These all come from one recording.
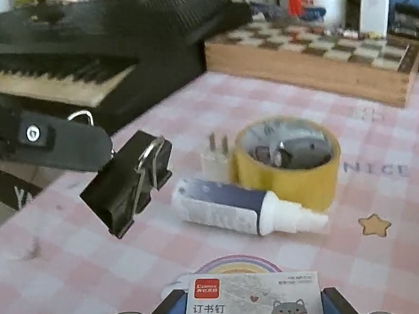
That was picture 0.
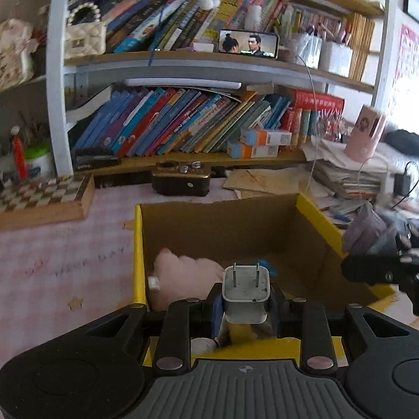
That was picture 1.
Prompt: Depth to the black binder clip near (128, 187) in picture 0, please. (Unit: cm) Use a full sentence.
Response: Relative to the camera, the black binder clip near (128, 187) in picture 0 sits at a depth of 15.8 cm.

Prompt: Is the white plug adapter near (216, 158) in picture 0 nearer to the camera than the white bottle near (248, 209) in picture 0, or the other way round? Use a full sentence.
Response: Looking at the white bottle near (248, 209) in picture 0 and the white plug adapter near (216, 158) in picture 0, the camera sits closer to the white bottle.

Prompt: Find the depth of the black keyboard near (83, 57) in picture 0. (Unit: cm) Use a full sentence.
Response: The camera sees the black keyboard near (83, 57) in picture 0 at a depth of 59.8 cm.

